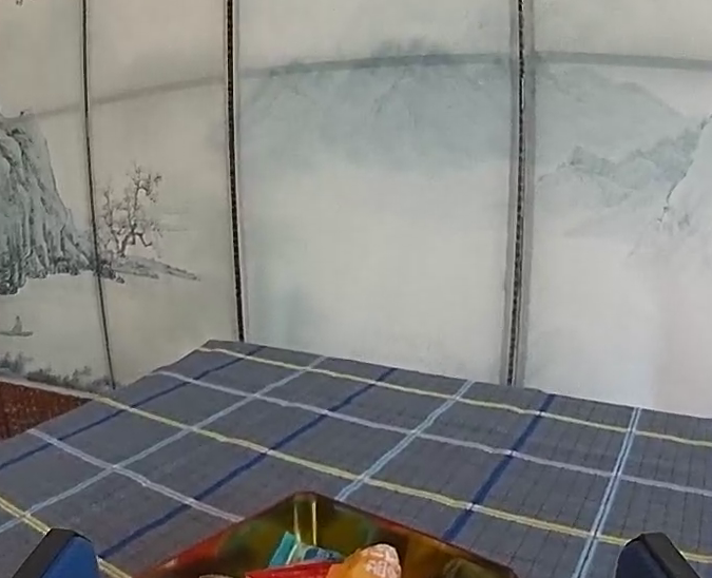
pixel (126,513) z distance from camera:
49.5 cm
pixel (386,83) depth (from camera):
94.1 cm
distant one of pixel (686,191), pixel (32,514):
Pixel (686,191)
more distant of pixel (102,284) / pixel (176,51):
Pixel (102,284)
distance from pixel (271,211) to pixel (686,191):
65.5 cm
